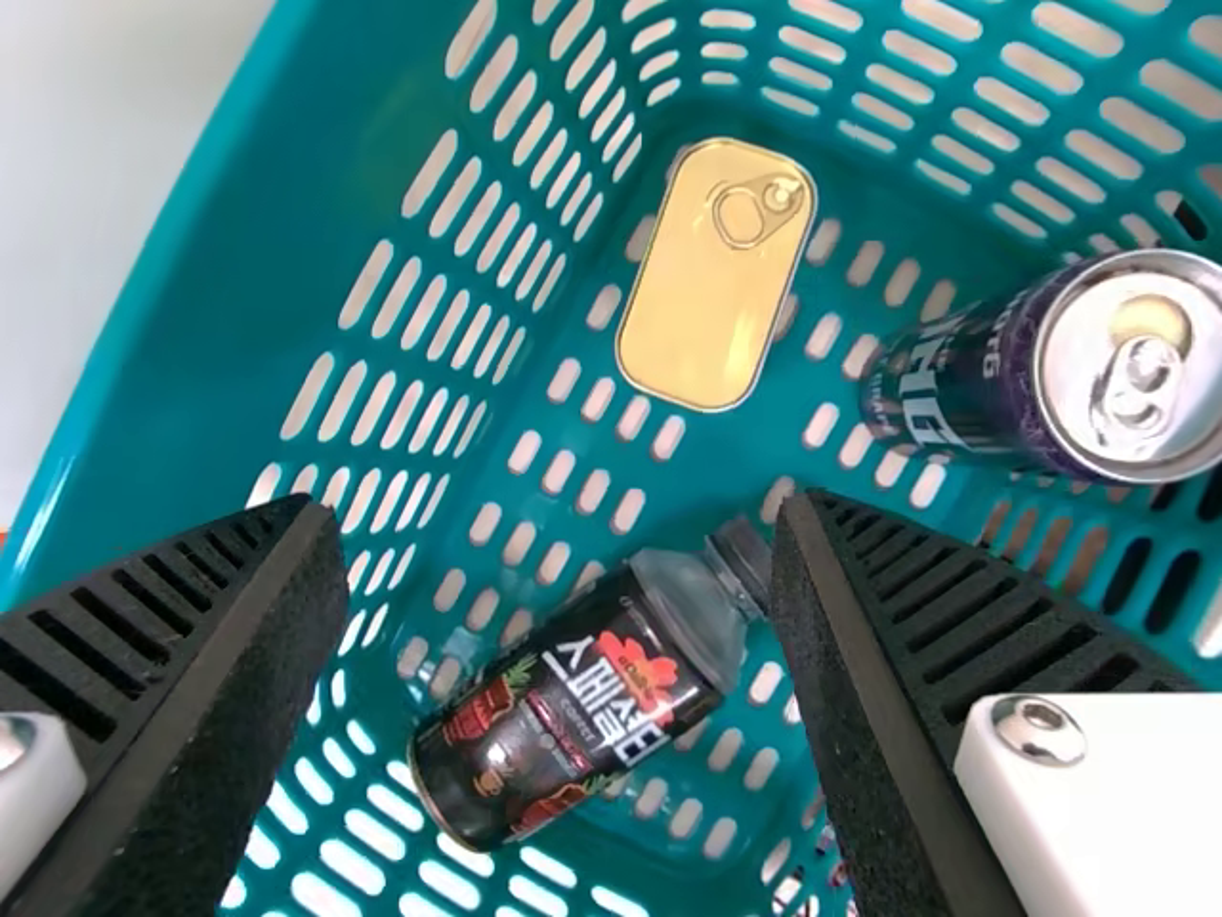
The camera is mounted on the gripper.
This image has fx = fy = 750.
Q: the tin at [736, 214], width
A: About 2.1in.
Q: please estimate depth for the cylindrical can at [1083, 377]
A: About 6.9in.
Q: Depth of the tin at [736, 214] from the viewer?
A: About 11.1in.
